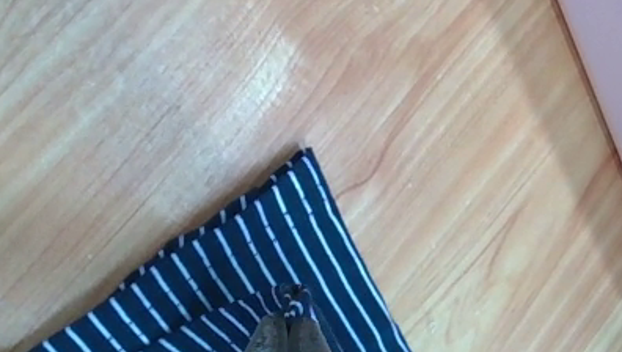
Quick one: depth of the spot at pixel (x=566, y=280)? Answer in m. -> 0.270 m.
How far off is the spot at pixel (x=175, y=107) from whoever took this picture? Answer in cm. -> 17.5 cm.
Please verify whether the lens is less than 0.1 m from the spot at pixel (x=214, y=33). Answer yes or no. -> No.
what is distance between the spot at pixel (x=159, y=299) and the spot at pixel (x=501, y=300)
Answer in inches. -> 5.3 in.
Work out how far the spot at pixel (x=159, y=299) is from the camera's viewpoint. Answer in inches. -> 7.0 in.
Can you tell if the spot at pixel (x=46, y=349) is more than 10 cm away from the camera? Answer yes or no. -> Yes.
